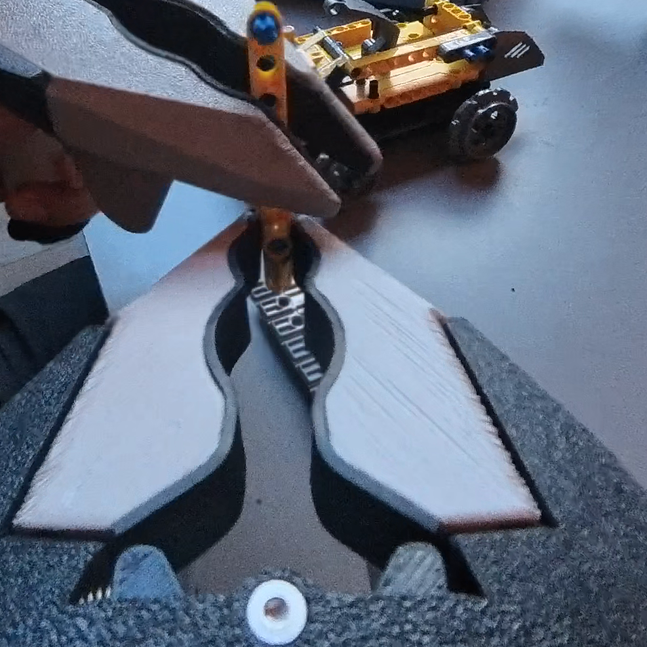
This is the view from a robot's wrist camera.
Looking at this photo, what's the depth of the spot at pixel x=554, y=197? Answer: roughly 10.7 in
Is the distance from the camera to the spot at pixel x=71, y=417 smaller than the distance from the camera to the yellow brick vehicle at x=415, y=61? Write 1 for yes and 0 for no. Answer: 1
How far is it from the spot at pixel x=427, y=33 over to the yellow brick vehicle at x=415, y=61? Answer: roughly 2.0 in
